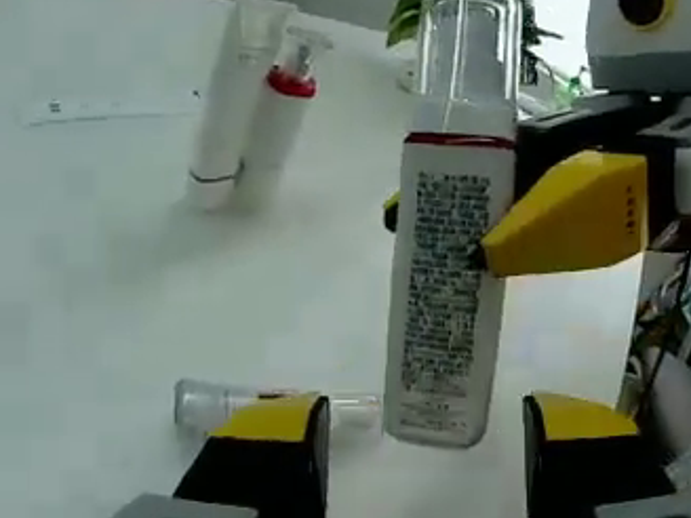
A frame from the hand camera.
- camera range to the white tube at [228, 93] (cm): 30.7
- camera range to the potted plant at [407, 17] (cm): 94.0
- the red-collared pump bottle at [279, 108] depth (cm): 33.8
